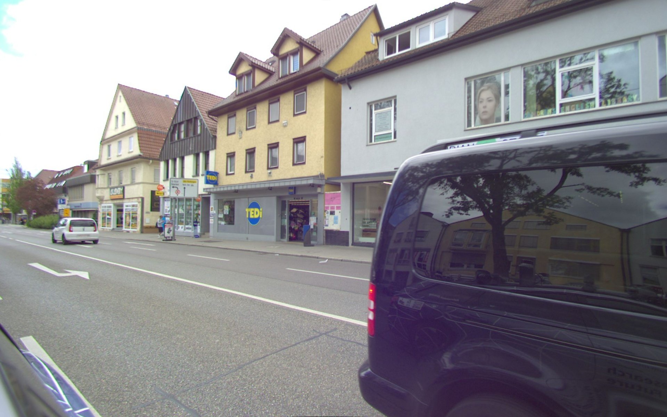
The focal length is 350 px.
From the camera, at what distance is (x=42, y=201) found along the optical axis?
57.1 meters

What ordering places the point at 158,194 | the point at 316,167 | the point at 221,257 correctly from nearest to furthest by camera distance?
the point at 221,257 < the point at 316,167 < the point at 158,194

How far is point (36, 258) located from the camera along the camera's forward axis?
12655 mm

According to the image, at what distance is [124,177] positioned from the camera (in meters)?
35.9

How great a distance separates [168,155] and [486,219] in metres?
31.6

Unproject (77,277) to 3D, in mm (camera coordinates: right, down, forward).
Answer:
(-6060, 1647, 8392)

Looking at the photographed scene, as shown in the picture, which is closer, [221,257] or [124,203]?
[221,257]

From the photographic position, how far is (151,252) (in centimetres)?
1503

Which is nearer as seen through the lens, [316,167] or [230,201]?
[316,167]

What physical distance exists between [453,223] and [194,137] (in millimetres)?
27659

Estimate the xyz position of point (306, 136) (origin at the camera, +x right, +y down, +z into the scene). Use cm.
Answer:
(-119, -371, 1872)

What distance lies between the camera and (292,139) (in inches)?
769

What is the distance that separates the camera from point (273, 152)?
20760 mm

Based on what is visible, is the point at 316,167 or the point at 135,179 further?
the point at 135,179

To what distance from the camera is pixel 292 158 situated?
19.5 m

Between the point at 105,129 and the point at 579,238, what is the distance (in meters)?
46.9

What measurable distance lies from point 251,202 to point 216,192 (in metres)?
3.49

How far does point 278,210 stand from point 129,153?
23.5 metres

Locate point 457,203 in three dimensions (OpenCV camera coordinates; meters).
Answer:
(0.65, -0.02, 1.75)

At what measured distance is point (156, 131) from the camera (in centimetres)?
3469

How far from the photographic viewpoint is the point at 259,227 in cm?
2117

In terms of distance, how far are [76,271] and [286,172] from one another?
1184 cm

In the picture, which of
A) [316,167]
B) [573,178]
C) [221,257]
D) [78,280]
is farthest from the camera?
[316,167]
